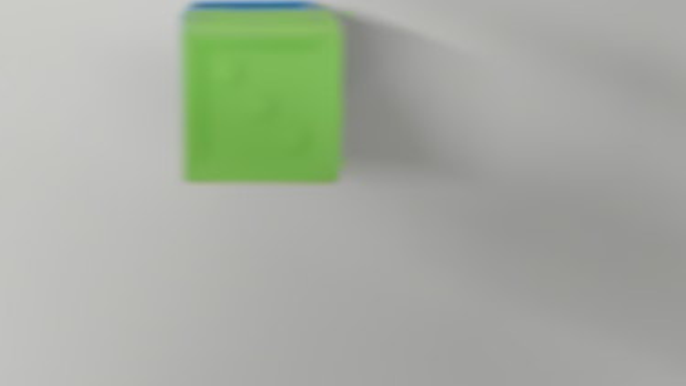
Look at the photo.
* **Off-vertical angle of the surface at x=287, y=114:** 89 degrees
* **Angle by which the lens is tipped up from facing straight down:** 18 degrees
